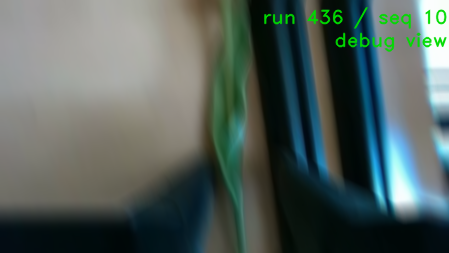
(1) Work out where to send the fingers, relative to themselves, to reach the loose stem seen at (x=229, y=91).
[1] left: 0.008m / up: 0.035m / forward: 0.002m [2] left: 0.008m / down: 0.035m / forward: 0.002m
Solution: [1] left: 0.008m / up: 0.035m / forward: 0.002m
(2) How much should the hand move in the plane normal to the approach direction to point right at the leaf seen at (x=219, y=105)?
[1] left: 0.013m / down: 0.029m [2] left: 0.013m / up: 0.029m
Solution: [2] left: 0.013m / up: 0.029m
